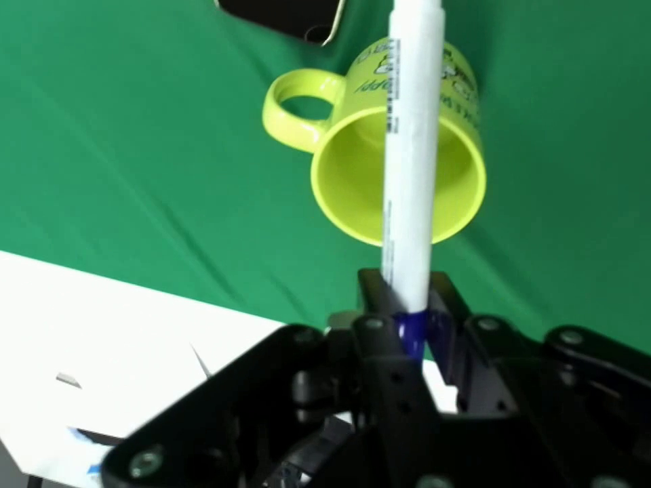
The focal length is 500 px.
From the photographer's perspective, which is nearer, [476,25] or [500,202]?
[476,25]

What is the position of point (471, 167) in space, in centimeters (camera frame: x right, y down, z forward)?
(7.3, -3.8, 25.0)

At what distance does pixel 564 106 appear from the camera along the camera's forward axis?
30.2 centimetres

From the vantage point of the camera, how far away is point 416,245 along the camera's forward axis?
154mm

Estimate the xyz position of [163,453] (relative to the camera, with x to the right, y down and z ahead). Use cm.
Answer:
(-2.7, 3.5, 8.3)

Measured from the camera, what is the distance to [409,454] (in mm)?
76

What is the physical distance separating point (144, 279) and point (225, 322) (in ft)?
0.355

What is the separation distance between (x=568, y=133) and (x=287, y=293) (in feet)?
0.878

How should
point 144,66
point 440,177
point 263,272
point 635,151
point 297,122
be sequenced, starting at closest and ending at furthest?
point 297,122
point 440,177
point 635,151
point 144,66
point 263,272

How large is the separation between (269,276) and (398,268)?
308mm

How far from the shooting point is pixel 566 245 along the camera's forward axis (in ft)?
1.208

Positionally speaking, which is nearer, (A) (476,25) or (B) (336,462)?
(B) (336,462)

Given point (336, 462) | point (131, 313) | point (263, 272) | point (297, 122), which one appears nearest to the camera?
point (336, 462)

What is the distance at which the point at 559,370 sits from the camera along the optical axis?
0.342 ft

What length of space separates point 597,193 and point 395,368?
29.5 centimetres

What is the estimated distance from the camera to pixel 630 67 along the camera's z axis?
0.281m

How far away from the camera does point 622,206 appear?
1.113 feet

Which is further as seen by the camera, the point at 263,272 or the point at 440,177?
the point at 263,272

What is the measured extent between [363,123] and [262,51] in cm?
7.9

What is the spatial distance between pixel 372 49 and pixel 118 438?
2.575ft

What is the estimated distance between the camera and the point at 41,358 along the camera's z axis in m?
0.697

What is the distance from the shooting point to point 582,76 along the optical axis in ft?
0.949

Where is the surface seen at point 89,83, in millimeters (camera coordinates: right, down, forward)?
(-167, -114, 350)
